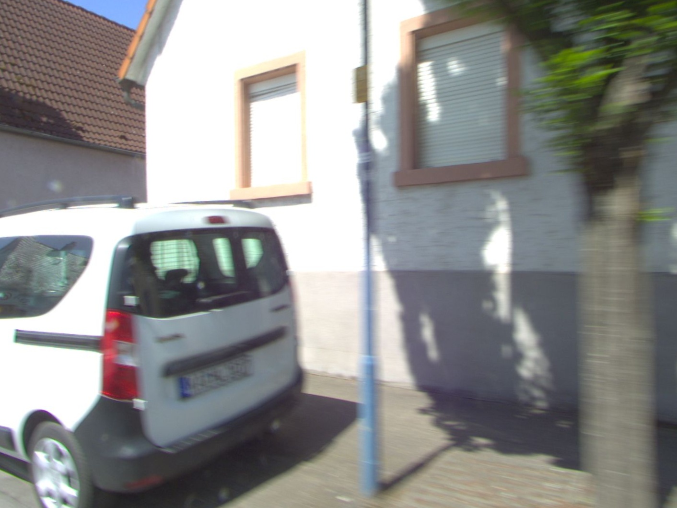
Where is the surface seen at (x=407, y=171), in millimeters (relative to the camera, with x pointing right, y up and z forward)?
(697, 795, 4712)

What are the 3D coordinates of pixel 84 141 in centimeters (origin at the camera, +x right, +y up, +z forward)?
(-649, 276, 1212)

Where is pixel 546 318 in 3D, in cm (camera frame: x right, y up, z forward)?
(180, -54, 405)

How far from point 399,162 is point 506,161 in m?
1.04

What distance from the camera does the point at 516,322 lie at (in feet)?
13.8

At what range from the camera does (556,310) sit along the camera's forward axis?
4.02 m

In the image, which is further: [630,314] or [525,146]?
[525,146]

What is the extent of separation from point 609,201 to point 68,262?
2.94 metres

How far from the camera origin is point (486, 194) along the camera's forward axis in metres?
4.36

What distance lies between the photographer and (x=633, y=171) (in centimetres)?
200

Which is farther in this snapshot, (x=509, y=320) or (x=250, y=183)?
(x=250, y=183)

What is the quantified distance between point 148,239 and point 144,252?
106 millimetres

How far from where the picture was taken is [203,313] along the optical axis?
280 centimetres

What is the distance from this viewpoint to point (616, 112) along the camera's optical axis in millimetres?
2006

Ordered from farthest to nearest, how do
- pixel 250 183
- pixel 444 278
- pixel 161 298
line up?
pixel 250 183 > pixel 444 278 > pixel 161 298

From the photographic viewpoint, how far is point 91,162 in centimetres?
1232

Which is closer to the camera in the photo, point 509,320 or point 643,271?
point 643,271

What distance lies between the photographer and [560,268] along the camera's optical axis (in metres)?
4.04

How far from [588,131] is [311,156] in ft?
12.2

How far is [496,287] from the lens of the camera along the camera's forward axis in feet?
14.0

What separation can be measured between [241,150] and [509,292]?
3660 millimetres

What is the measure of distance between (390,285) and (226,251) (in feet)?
7.12

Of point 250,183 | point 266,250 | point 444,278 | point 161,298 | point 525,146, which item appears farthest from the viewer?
point 250,183
